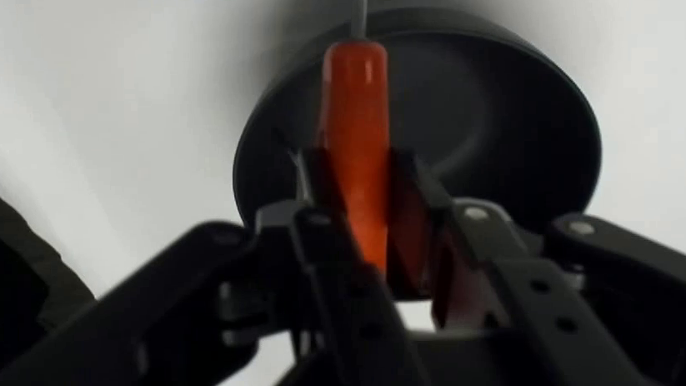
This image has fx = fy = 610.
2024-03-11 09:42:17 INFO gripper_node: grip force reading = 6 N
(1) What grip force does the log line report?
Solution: 6 N
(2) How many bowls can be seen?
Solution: One
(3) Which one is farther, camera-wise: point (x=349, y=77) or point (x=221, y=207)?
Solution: point (x=221, y=207)
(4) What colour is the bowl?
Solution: Black
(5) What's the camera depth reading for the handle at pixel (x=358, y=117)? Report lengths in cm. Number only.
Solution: 16.7
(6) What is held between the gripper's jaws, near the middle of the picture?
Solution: The orange-red handle of a tool
